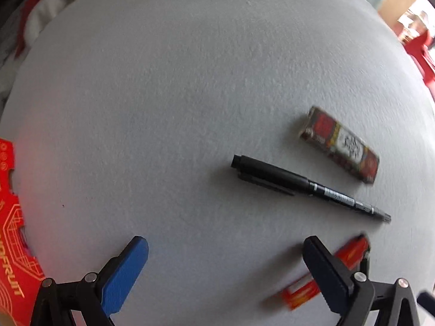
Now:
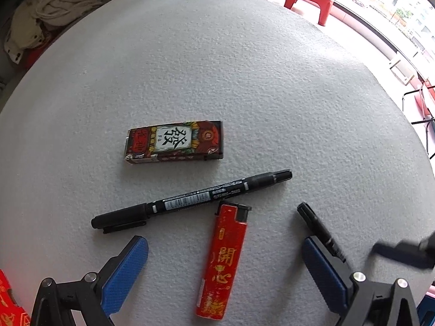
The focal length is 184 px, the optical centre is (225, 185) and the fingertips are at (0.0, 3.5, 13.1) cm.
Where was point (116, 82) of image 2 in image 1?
[292, 41]
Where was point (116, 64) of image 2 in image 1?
[292, 23]
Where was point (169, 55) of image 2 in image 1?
[347, 59]
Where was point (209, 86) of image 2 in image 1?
[371, 116]
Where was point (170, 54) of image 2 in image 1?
[348, 59]
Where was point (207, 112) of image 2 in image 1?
[367, 139]
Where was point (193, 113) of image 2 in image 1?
[359, 131]
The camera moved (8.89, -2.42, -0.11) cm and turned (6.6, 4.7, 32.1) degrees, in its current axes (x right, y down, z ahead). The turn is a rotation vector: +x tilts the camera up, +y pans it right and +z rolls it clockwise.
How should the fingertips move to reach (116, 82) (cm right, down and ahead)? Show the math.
Match in image 1: (292, 41)
Lens distortion: too large to triangulate
Depth by eye ≈ 14.3 cm
Right of the camera ≈ -11.3 cm
Down from the camera ≈ -10.8 cm
From the fingertips = (right, down, depth) − fingertips = (-11.3, -10.8, 14.3) − (0.0, 3.5, 13.1) = (-11.3, -14.3, 1.2) cm
Between the fingers? no
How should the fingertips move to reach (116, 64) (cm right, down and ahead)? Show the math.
Match in image 1: (292, 23)
Lens distortion: too large to triangulate
Depth by eye ≈ 14.9 cm
Right of the camera ≈ -12.6 cm
Down from the camera ≈ -14.1 cm
From the fingertips = (right, down, depth) − fingertips = (-12.6, -14.1, 14.9) − (0.0, 3.5, 13.1) = (-12.6, -17.6, 1.8) cm
Between the fingers? no
